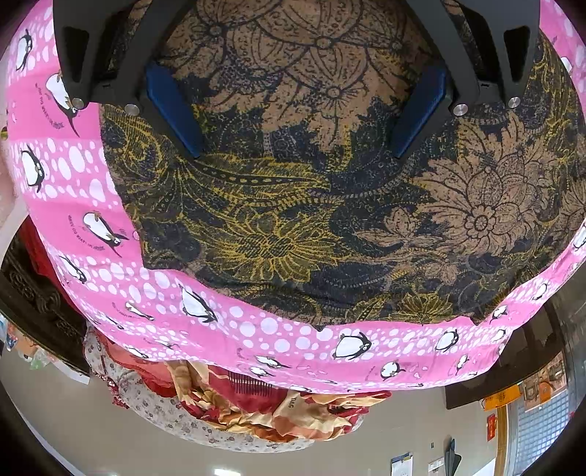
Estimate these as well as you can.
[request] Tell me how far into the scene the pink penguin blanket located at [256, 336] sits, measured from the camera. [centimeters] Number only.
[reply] 22.5
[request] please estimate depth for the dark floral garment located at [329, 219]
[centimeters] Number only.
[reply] 13.8
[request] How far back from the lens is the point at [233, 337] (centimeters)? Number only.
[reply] 23.1
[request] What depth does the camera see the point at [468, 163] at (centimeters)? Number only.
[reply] 9.8
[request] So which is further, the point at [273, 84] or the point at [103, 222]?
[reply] point at [103, 222]
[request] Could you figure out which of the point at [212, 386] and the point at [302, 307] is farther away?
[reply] point at [212, 386]
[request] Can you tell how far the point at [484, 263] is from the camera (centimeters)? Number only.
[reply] 15.8
